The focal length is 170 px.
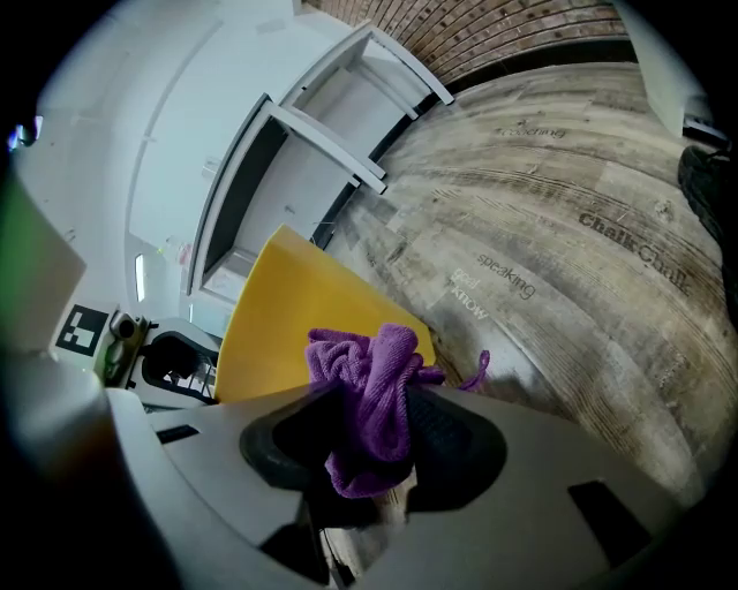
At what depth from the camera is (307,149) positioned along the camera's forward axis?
3.615ft

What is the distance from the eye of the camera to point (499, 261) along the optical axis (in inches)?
10.10

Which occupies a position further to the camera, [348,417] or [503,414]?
[348,417]

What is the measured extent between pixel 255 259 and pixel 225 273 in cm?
33.1

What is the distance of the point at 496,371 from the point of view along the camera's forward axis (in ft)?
0.659

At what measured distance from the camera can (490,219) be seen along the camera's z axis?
29.7 centimetres

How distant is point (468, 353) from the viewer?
0.800 ft

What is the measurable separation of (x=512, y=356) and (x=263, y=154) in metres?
1.449

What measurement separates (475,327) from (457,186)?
39.9 cm

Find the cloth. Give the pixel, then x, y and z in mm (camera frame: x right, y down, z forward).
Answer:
[369,382], at (-3, 50, 95)

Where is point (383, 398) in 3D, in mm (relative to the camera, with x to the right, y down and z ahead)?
(5, 57, 88)

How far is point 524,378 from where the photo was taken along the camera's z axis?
16.9 cm

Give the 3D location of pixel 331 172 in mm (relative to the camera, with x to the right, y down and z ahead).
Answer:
(-361, -1055, 1276)

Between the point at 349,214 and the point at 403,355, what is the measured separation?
4.051 ft

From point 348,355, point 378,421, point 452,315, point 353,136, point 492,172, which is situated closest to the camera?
point 378,421

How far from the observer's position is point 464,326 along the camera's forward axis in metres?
0.267

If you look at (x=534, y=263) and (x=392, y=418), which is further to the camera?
(x=534, y=263)

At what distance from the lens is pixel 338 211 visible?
1486mm
